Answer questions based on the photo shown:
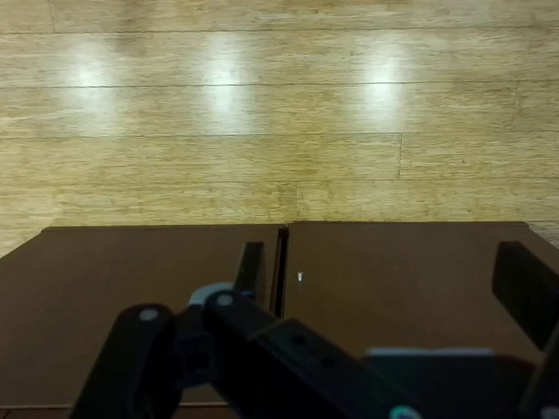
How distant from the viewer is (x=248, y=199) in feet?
4.278

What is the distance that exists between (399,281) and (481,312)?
184 mm

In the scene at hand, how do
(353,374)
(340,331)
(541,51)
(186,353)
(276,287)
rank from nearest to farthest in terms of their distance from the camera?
(353,374), (186,353), (340,331), (276,287), (541,51)

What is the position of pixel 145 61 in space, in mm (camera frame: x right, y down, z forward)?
(-364, -404, 1184)

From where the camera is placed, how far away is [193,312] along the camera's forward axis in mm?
121

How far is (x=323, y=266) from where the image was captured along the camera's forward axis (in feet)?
3.312

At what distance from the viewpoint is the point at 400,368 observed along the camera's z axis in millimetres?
93

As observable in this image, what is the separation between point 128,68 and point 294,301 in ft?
2.616

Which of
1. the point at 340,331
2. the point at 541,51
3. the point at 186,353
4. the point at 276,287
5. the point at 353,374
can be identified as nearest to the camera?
the point at 353,374

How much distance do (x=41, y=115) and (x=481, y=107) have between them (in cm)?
124.8

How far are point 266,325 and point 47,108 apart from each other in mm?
1348

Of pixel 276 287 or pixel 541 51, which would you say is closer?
pixel 276 287

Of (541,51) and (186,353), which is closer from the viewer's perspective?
(186,353)

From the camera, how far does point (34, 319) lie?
33.14 inches

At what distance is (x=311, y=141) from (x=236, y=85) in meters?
0.262

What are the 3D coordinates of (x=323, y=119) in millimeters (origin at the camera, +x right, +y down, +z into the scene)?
(126, -258, 1215)

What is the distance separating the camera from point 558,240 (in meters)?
1.317

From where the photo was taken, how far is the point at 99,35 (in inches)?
46.01

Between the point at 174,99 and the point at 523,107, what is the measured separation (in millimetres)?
983

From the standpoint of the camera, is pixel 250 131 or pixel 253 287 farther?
pixel 250 131

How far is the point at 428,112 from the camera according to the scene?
1.197 m

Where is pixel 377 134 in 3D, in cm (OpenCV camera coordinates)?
(28.2, -21.8, 122.3)

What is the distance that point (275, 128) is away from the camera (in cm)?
122.9
